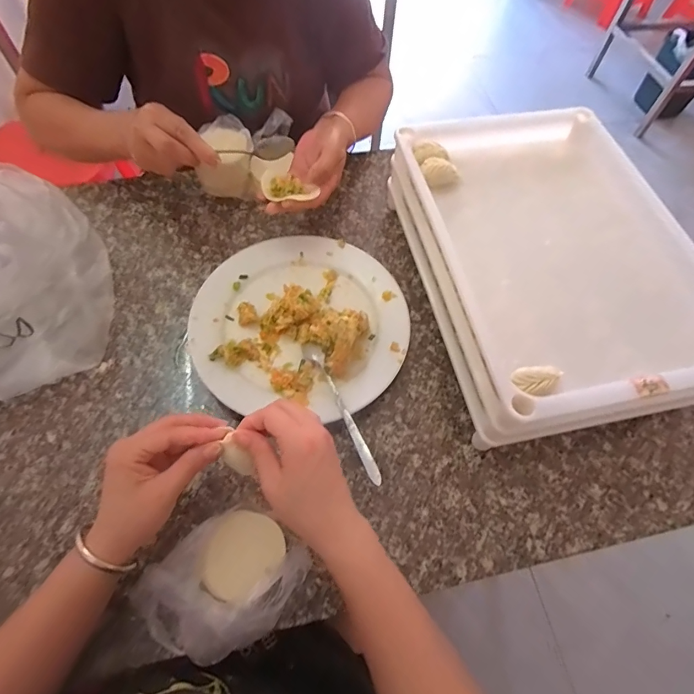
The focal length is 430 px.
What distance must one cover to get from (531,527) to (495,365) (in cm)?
17.1

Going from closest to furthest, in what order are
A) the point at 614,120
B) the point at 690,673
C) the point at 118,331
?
the point at 118,331 → the point at 690,673 → the point at 614,120

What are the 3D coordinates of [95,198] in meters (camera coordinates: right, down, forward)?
(-0.354, -0.209, 0.600)

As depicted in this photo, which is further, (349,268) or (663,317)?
(349,268)

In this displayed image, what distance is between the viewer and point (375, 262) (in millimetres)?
535

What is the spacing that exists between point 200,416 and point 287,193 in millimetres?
277

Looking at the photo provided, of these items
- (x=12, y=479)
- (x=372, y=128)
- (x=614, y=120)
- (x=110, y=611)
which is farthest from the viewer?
(x=614, y=120)

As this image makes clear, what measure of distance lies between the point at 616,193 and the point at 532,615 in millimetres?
981

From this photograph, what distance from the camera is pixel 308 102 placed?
655 millimetres

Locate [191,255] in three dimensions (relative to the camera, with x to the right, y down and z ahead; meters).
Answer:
(-0.204, -0.120, 0.562)

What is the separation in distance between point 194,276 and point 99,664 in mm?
405

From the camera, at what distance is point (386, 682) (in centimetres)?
31.9

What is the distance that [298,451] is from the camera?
1.063 ft

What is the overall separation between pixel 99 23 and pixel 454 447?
2.269ft

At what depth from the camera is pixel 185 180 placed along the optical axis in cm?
62.6

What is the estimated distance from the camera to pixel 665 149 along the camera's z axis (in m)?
1.901

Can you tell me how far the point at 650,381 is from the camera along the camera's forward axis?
367 mm

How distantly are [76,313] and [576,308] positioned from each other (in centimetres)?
54.3

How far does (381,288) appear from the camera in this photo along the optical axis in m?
0.523

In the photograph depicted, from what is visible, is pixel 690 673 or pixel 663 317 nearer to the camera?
pixel 663 317

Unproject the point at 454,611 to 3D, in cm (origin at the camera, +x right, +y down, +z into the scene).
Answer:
(25.8, 63.6, 102.9)

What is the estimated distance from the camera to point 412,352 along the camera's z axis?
507 mm

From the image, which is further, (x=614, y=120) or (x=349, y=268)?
(x=614, y=120)
